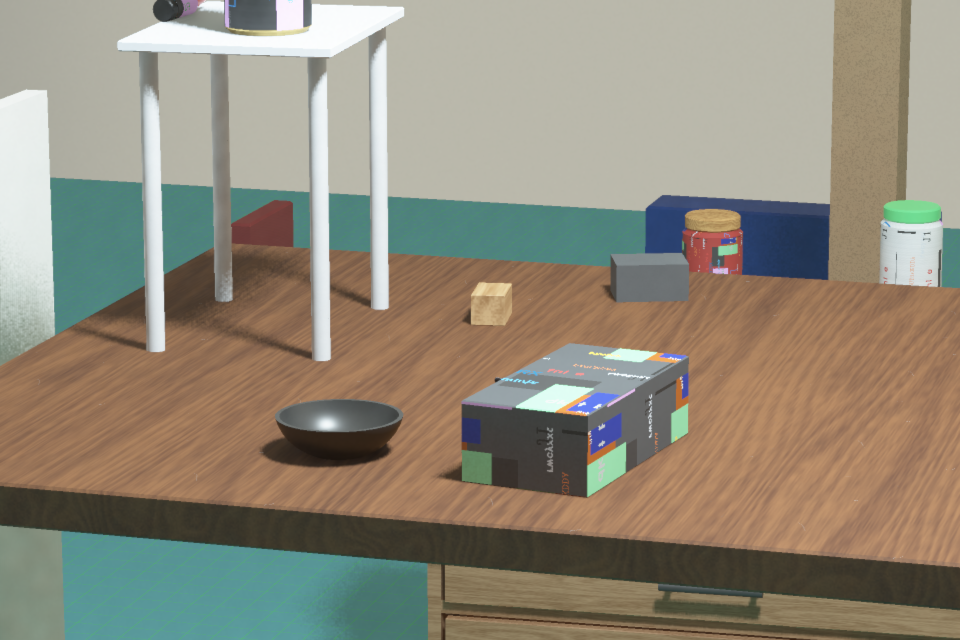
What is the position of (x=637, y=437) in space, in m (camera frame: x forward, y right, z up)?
(2.236, 0.105, -0.078)

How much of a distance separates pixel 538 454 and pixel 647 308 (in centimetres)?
53.4

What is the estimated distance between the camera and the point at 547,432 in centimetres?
217.0

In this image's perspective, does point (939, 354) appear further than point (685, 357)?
Yes

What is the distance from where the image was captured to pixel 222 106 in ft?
8.80

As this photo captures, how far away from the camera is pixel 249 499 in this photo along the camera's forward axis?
2.17 meters

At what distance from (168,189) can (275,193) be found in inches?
9.65

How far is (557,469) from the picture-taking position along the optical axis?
217.3 cm

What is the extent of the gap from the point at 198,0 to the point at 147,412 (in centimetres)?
39.8

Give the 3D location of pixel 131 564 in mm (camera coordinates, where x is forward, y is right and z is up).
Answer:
(4747, -494, -346)

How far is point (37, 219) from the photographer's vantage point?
9.746 ft

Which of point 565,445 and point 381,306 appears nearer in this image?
point 565,445

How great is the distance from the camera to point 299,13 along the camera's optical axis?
251.1 cm

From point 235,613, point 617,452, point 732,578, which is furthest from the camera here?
point 235,613

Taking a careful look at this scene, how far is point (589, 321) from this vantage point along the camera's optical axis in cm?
264.9

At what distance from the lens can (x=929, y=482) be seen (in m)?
2.20

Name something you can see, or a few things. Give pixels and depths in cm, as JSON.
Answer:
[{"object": "box", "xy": [574, 419], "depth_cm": 216.0}, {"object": "block", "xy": [491, 304], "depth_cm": 263.2}]

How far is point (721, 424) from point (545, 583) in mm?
1450
